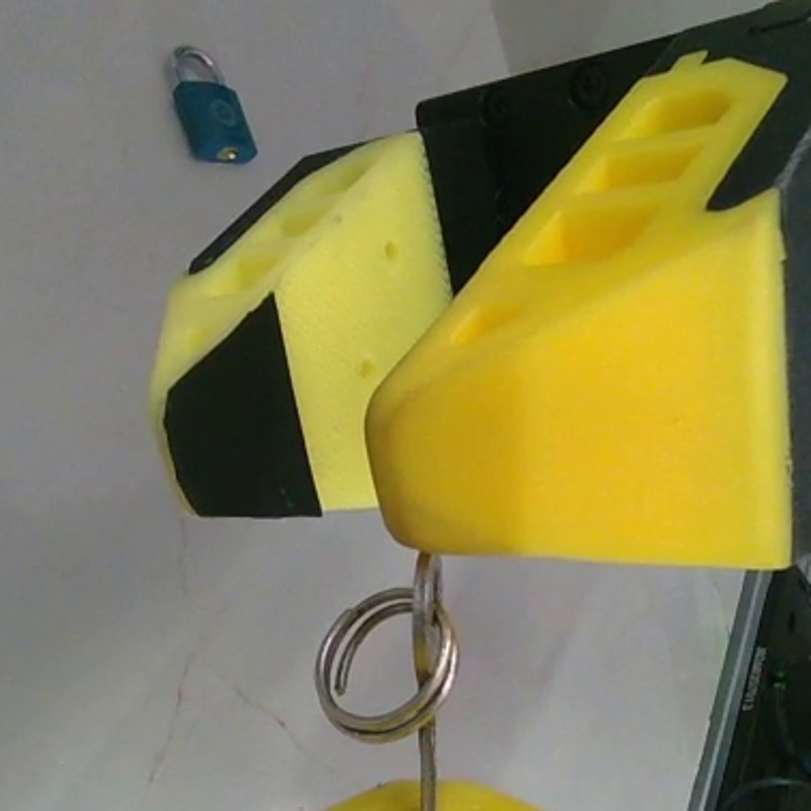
Input: Tell me the actual length of the small teal padlock.
[a] 4.5 centimeters
[b] 12.3 centimeters
[c] 7.4 centimeters
Output: a
Input: Depth of the small teal padlock from the viewer?
[a] 6.6 centimeters
[b] 29.2 centimeters
[c] 13.8 centimeters
Output: b
